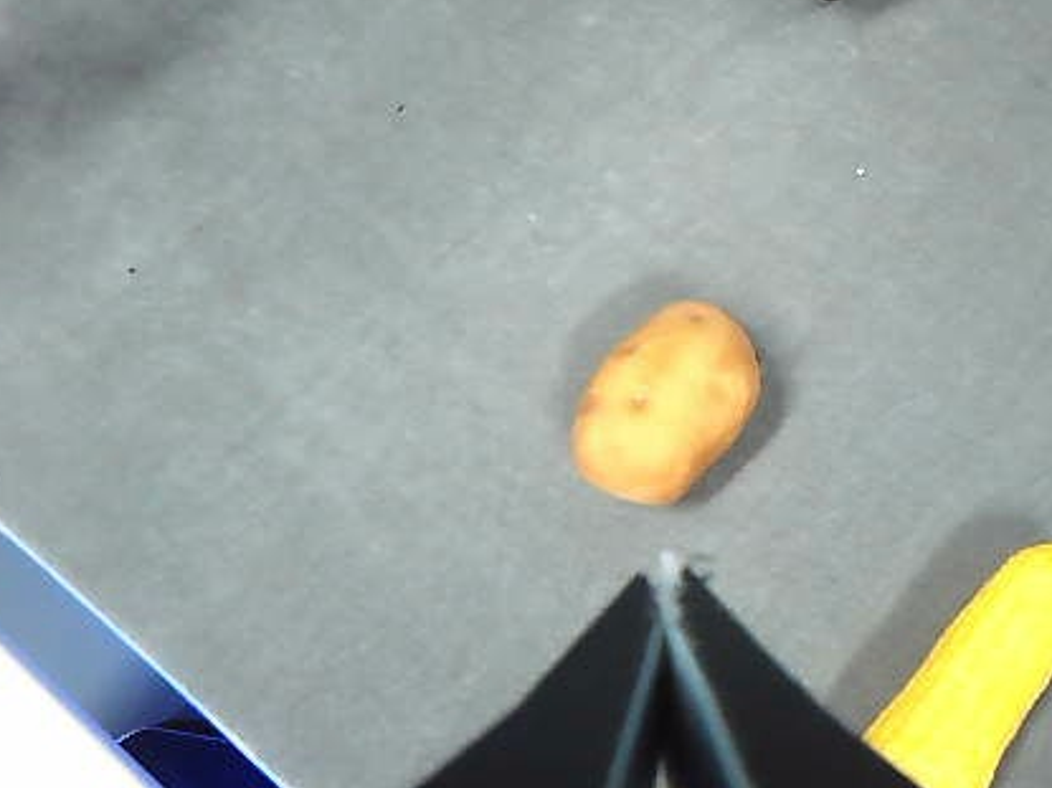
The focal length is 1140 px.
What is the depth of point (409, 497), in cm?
48.0
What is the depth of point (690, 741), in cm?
10.4
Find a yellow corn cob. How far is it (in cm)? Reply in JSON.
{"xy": [962, 708], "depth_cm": 41.2}
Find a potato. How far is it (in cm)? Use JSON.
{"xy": [675, 396], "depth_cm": 44.6}
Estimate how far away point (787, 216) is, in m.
0.542
